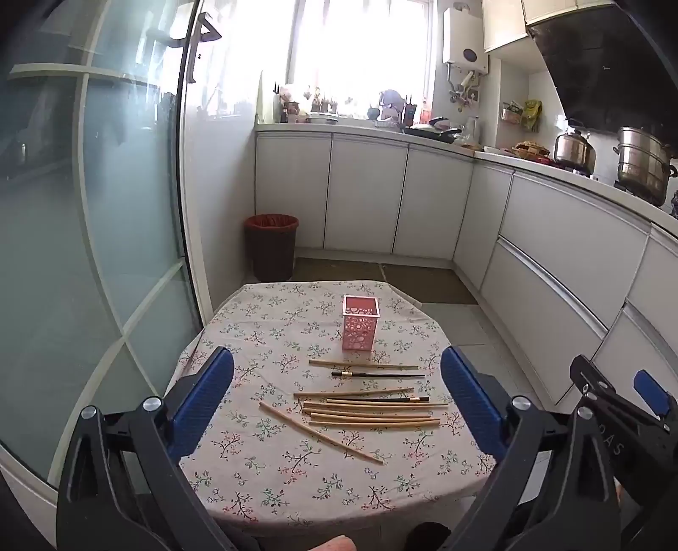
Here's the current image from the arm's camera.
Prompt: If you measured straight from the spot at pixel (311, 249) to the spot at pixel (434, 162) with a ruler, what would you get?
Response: Looks like 0.87 metres.

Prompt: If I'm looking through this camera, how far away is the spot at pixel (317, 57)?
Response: Roughly 1.46 metres from the viewpoint.

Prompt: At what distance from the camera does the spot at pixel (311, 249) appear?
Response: Roughly 1.53 metres.

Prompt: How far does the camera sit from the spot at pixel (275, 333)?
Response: 0.61 metres from the camera.

